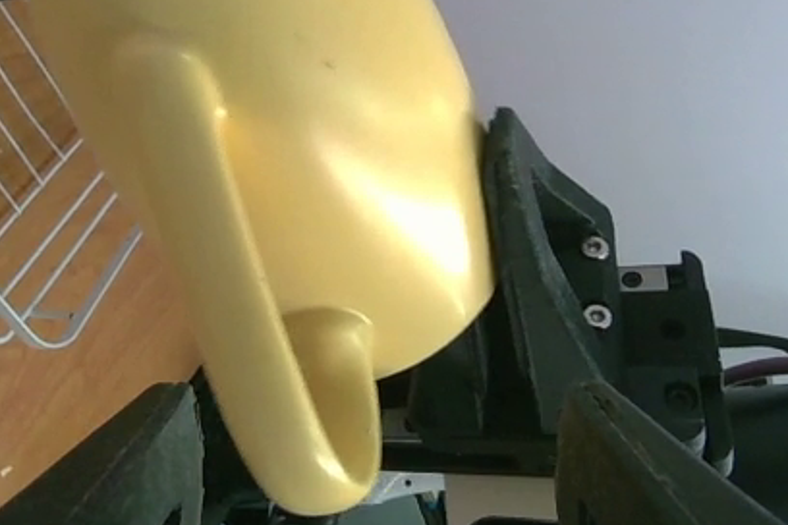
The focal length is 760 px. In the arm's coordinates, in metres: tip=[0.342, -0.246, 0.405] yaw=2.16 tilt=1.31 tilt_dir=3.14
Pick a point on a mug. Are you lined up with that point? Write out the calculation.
Mug: at (244, 41)
Where the gripper would land if lowered vertically: left of the picture
Offset right in the picture ≈ -0.013 m, ignoring height (the point only appears right of the landing spot because of the viewpoint)
Offset up in the picture ≈ 0.056 m
Picture right, in the arm's axes = (cos(yaw), sin(yaw)) = (cos(2.16), sin(2.16)) = (-0.556, 0.831)
Picture up, in the arm's axes = (-sin(yaw), cos(yaw)) = (-0.831, -0.556)
Move = offset right × picture right + offset up × picture up = -0.013 × (-0.556, 0.831) + 0.056 × (-0.831, -0.556) = (-0.039, -0.042) m
New position = tip + move = (0.342, -0.246) + (-0.039, -0.042) = (0.303, -0.288) m
Distance to move = √((-0.039)² + (-0.042)²) = 0.057 m
Lined up (within 0.02 m)? 0.057 ≥ 0.02, so no
